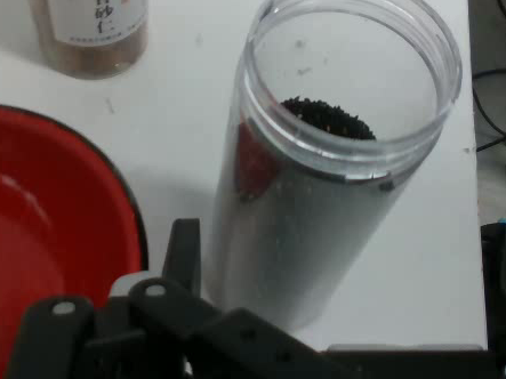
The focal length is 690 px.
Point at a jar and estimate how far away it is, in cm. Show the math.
Position in the image: (332, 194)
Endpoints: (229, 116), (409, 182)
Span in the image = sqrt((409 - 229)^2 + (182 - 116)^2) = 192 px
Actual span: about 5.8 cm
Depth = focal length * actual span / span in the image = 690 * 5.8 / 192 = 20.8 cm
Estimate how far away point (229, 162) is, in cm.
23.6
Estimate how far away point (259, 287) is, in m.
0.281
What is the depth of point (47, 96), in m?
0.384
